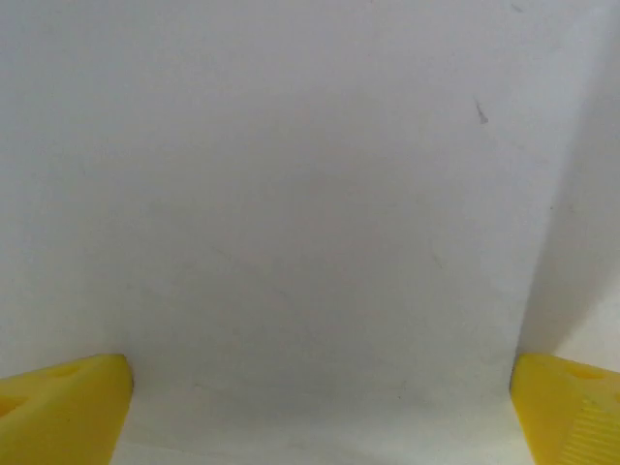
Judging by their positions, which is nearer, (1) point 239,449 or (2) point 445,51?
(2) point 445,51

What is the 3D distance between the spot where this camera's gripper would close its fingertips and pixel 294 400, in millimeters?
12

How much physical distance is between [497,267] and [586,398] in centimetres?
3.1

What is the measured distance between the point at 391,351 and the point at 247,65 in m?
0.075

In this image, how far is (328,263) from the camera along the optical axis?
9.0 cm

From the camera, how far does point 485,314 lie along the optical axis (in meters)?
0.091

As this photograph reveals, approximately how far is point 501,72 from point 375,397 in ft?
0.269

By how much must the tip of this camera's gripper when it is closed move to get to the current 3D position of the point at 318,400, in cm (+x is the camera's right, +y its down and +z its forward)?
(0.0, 0.8, 0.5)

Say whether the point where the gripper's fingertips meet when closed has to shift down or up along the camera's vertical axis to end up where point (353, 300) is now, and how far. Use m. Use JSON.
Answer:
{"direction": "up", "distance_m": 0.019}

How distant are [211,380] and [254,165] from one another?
0.056 meters

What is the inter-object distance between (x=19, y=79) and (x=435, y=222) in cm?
9.8

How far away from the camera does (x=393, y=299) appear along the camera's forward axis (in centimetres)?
9.1

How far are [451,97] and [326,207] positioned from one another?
36mm

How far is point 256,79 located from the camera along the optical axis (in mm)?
82

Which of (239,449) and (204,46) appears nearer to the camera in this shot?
(204,46)

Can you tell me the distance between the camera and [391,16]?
7.9 centimetres

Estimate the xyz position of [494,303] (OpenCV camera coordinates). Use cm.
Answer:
(4.3, 1.7, 9.1)

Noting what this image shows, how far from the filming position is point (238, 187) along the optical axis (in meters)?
0.087

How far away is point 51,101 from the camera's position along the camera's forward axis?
8.4 centimetres

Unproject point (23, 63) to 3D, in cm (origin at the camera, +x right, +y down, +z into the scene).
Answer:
(-6.4, -3.7, 8.3)

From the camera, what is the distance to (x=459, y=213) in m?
0.087

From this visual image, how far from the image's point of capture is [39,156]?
8.7cm

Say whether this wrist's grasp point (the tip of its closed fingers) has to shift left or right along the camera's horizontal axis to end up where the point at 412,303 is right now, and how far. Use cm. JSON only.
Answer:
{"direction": "right", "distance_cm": 2.2}

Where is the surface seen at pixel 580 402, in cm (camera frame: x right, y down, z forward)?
(4.9, 3.1, 6.9)
